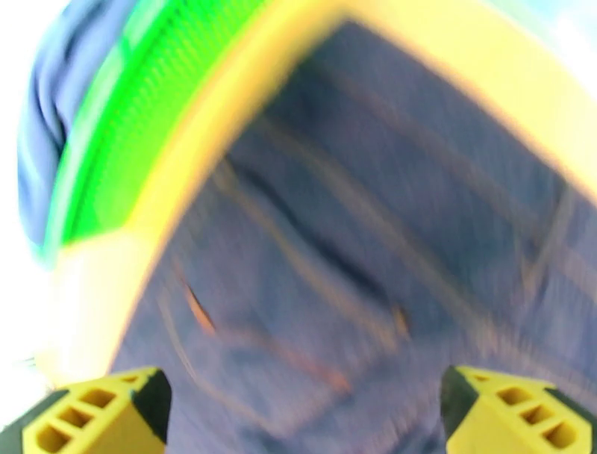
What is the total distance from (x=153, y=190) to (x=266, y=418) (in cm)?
20.6

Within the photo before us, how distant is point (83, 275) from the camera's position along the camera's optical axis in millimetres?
320

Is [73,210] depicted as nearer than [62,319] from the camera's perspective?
Yes

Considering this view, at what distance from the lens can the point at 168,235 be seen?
237 millimetres

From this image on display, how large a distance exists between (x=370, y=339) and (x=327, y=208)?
7.8 centimetres

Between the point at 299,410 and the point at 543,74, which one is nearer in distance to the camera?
the point at 543,74

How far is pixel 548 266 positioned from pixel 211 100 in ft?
0.810

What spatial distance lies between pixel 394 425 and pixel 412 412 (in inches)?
0.63

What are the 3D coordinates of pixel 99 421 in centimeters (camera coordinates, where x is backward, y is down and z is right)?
(-5.2, 4.6, -5.1)

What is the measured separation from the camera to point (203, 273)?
0.221 meters

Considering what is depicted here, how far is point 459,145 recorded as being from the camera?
14.5 cm

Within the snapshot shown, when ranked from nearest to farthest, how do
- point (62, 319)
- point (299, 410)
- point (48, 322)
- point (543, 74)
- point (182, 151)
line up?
point (543, 74)
point (299, 410)
point (182, 151)
point (62, 319)
point (48, 322)

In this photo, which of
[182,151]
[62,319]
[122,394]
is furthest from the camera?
[62,319]

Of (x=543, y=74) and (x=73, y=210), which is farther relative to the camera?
(x=73, y=210)

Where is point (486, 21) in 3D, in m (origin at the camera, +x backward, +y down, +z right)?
(-0.128, -0.128, 0.108)

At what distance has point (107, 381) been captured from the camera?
2.77 inches

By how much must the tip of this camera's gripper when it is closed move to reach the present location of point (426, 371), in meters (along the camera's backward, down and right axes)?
(-0.066, 0.028, 0.065)

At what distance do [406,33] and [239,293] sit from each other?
198mm

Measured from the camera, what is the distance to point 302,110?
182mm

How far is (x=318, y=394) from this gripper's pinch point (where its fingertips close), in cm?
11.0

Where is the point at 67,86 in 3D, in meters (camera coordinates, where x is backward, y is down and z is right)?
(-0.109, -0.076, -0.124)

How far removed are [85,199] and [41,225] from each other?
4.0 cm

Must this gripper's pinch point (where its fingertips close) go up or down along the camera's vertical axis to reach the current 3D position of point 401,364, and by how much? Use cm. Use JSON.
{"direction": "down", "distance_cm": 2.5}

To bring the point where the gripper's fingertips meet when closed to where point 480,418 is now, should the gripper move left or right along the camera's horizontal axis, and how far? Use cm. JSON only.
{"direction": "right", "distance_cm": 4.6}

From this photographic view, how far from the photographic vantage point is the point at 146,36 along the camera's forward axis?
0.118 m

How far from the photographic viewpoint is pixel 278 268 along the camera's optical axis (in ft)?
0.633

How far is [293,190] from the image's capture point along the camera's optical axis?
187 millimetres
